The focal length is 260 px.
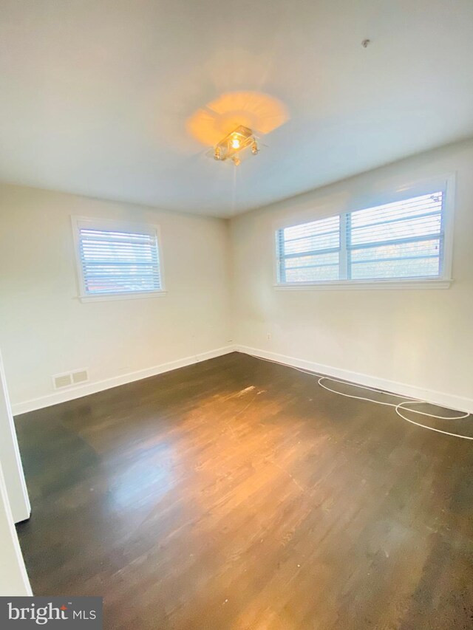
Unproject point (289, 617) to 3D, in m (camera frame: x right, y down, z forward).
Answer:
(0.22, 1.24, 1.06)

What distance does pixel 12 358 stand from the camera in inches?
111

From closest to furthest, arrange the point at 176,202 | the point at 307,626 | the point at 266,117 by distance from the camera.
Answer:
the point at 307,626, the point at 266,117, the point at 176,202

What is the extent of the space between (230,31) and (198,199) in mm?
2358

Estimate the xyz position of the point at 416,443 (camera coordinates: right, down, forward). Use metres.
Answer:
(1.45, 1.04, 2.09)

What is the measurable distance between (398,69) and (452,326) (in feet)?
7.21

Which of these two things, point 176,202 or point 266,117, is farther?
point 176,202

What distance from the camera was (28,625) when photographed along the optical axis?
0.84 m

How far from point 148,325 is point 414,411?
3449 mm

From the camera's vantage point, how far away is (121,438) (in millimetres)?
2350

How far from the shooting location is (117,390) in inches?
134

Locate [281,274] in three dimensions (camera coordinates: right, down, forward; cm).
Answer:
(71, -64, 408)

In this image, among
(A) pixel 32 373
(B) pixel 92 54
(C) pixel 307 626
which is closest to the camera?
(C) pixel 307 626

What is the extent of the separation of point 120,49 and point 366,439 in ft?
9.87

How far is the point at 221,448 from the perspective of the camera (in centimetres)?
213

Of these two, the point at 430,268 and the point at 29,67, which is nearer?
the point at 29,67

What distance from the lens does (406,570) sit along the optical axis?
3.98 feet

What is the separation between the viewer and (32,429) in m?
2.56

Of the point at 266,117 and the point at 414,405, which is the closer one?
the point at 266,117

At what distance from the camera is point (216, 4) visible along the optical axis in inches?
42.3

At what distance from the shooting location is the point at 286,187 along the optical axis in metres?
3.26

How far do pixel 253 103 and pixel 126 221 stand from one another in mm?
2458

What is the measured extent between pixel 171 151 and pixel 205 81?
0.83m
